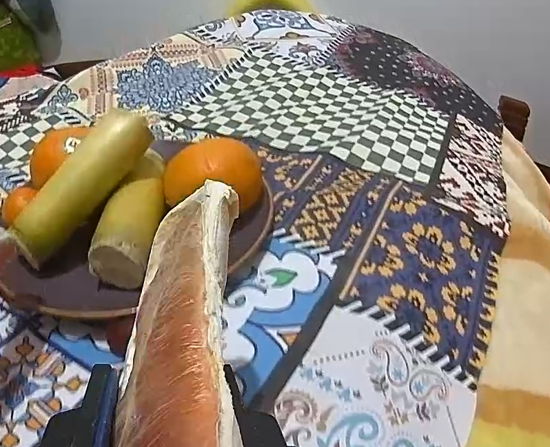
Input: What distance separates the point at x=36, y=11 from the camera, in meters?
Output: Somewhere near 1.340 meters.
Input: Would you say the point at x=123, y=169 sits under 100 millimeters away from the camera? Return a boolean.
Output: False
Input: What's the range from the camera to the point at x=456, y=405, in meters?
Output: About 0.190 meters.
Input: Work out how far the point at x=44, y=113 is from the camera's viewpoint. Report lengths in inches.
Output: Around 17.2 inches.
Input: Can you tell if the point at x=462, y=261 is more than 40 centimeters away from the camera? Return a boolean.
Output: False
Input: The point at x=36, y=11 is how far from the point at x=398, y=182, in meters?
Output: Around 1.631 meters.
